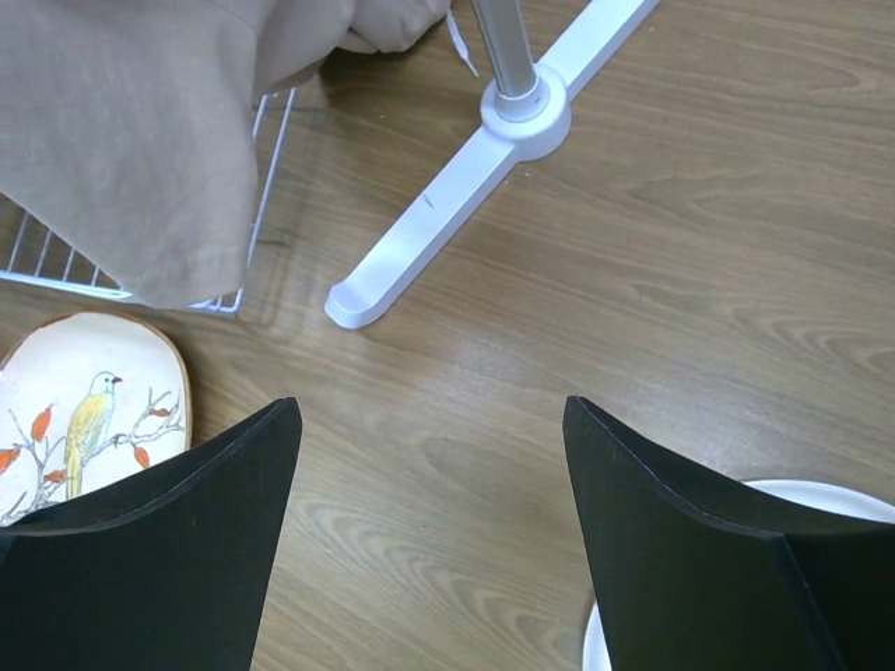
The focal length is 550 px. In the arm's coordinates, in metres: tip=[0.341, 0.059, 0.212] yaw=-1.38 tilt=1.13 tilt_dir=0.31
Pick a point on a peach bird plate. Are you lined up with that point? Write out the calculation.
Peach bird plate: at (94, 385)
Where the gripper would land if it went straight down: (521, 446)
Offset right in the picture ~ -0.319 m
Offset up in the picture ~ 0.050 m
Picture right, in the arm's axes = (cos(yaw), sin(yaw)) = (cos(-1.38), sin(-1.38)) = (0.190, -0.982)
Picture up, in the arm's axes = (-sin(yaw), cos(yaw)) = (0.982, 0.190)
Move = offset right * picture right + offset up * picture up = -0.319 * (0.190, -0.982) + 0.050 * (0.982, 0.190) = (-0.012, 0.323) m
Target = tip + move = (0.341, 0.059) + (-0.012, 0.323) = (0.329, 0.382) m
Distance to move = sqrt((-0.012)**2 + 0.323**2) = 0.323 m
Lined up (within 0.02 m)? 0.323 >= 0.02, so no
